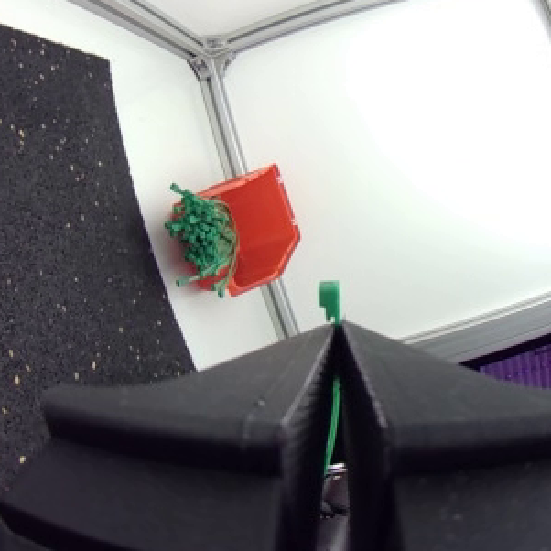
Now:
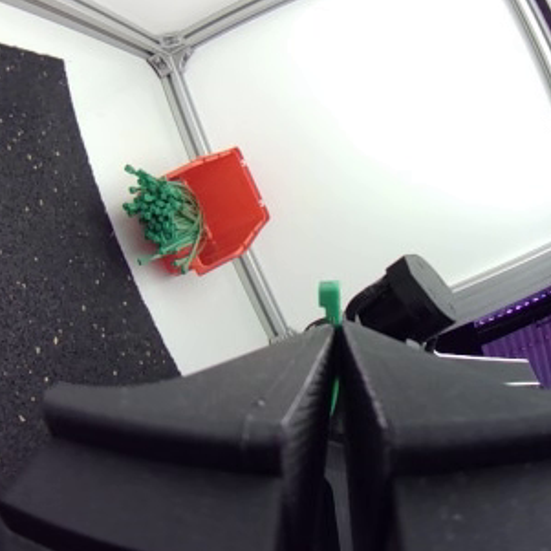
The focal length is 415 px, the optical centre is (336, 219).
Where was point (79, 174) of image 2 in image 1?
[120, 186]
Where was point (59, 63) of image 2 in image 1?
[105, 63]
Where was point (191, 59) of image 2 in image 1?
[232, 64]
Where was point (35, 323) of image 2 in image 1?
[74, 347]
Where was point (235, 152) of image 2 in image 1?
[273, 169]
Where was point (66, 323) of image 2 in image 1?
[104, 346]
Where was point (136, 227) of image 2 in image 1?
[175, 246]
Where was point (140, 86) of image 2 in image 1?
[180, 90]
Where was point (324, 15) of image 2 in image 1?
[373, 36]
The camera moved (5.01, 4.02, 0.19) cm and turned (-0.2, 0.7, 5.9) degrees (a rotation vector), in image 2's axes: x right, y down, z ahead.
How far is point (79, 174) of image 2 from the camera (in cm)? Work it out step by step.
Match in image 1: (120, 186)
Lens distortion: too large to triangulate
Estimated depth ≈ 42.5 cm
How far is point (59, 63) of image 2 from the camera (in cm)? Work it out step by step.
Match in image 1: (105, 63)
Lens distortion: too large to triangulate
Estimated depth ≈ 43.1 cm
